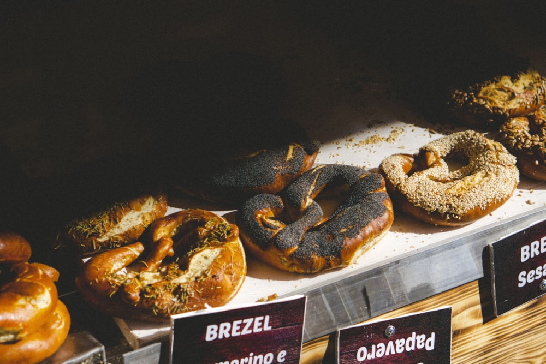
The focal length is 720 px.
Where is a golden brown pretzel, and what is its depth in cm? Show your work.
Position in the image: (169, 268)
Edges: (82, 294), (241, 247)
Apparent size = sqrt((241 - 82)^2 + (294 - 247)^2) = 166 px
Physical size: about 15.0 cm
Distance = focal length * physical size / apparent size = 720 * 15.0 / 166 = 65.1 cm
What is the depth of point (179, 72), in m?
0.89
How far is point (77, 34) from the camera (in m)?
0.93
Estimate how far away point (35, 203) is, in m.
0.69
